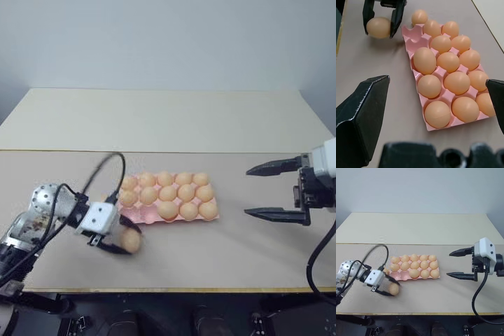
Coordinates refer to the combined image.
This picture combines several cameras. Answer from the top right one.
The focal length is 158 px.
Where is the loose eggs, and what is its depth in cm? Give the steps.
Position in the image: (448, 61)
Edge pixels: (439, 55), (457, 67)
Span in the image = sqrt((457 - 439)^2 + (67 - 55)^2) = 22 px
True span ≈ 4.0 cm
Distance = focal length * true span / span in the image = 158 * 4.0 / 22 = 28.7 cm
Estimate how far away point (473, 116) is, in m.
0.233
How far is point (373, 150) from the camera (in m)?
0.071
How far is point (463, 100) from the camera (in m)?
0.245
